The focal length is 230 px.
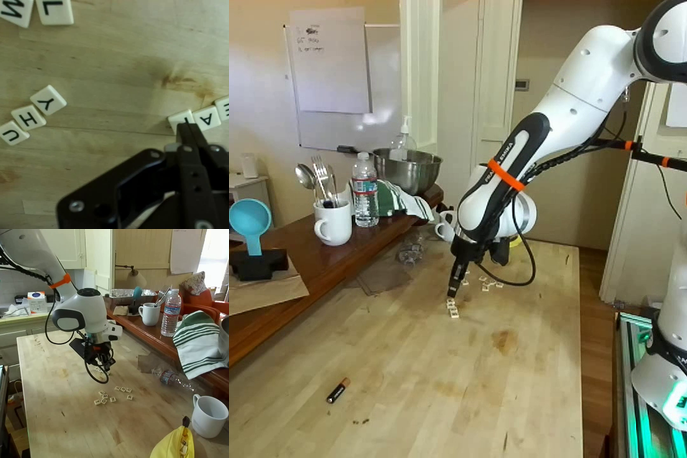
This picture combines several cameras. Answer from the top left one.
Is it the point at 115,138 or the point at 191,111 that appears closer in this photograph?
the point at 191,111

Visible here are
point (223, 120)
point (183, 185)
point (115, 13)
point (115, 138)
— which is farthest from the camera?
point (115, 138)

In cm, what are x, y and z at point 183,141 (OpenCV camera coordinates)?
(4.2, 1.6, 13.7)

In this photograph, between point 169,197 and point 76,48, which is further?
point 76,48

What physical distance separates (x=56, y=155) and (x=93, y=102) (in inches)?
2.55

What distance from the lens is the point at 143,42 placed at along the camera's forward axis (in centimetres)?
15.0

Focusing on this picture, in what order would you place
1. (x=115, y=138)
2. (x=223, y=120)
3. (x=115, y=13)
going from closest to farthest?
(x=115, y=13)
(x=223, y=120)
(x=115, y=138)

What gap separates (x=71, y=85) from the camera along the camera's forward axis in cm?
17.2

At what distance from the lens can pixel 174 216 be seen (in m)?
0.080

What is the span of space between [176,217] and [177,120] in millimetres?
108

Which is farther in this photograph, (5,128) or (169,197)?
(5,128)

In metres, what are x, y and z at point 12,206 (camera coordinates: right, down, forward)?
(-0.102, 0.094, 0.254)

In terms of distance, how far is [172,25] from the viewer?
0.143 meters

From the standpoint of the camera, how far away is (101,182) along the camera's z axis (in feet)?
0.328

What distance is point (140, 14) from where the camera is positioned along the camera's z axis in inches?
5.57

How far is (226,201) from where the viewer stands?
8.5 cm

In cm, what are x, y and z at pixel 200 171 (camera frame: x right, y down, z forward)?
(3.6, 2.4, 9.5)

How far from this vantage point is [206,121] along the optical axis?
17.5 cm

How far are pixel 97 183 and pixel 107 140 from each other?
0.098 metres

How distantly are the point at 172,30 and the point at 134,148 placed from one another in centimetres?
10.2

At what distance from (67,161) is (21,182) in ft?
0.176

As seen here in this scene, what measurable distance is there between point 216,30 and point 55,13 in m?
0.099

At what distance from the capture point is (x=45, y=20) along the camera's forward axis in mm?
145
